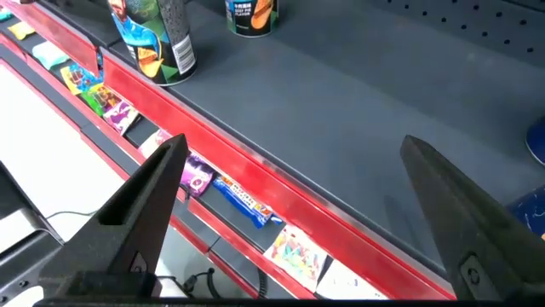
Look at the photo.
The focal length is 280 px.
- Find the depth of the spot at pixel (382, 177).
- About 9.5 inches
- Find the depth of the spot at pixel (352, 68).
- About 12.7 inches
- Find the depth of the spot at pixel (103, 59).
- About 13.4 inches
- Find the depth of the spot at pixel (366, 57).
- About 13.1 inches
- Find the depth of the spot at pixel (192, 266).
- About 41.6 inches
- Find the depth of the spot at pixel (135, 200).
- About 3.3 inches
